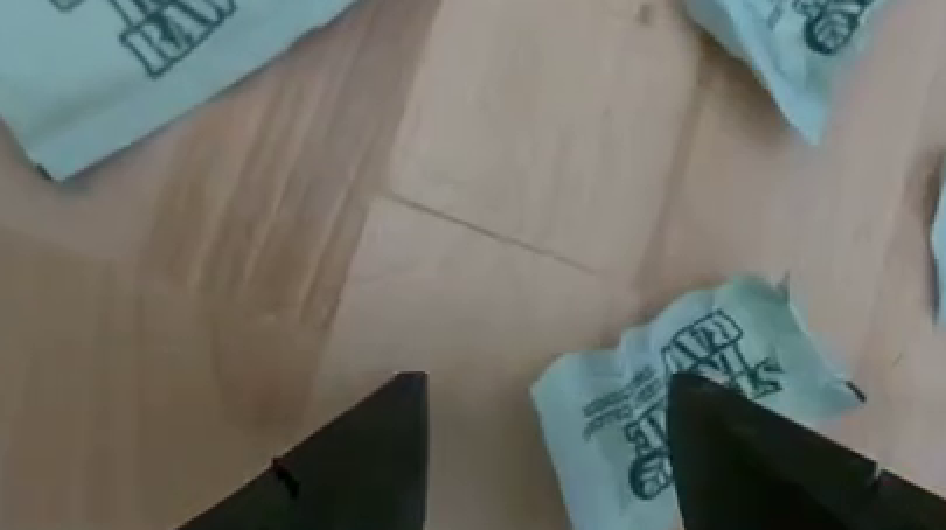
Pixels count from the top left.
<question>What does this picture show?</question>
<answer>It shows a black two-fingered gripper above a light wooden surface with pale blue-green printed packets on it.</answer>
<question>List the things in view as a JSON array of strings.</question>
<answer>["pale blue-green printed packets", "light wooden surface", "black gripper fingers"]</answer>
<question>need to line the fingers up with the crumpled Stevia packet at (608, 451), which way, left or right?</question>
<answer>Right</answer>
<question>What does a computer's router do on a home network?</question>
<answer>A router passes data between the devices on the home network and the internet.</answer>
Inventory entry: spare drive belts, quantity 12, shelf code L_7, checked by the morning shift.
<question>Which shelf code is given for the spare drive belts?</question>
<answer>The shelf code is L_7.</answer>
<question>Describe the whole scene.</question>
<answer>Several pale blue-green packets with dark printed lettering lie scattered on a light wooden surface. Two black gripper fingers reach in from the bottom edge, and the right one partly covers a crumpled packet. The other packets are cut off by the top and right edges of the picture.</answer>
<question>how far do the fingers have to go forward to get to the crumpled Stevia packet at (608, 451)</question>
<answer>0.7 cm</answer>
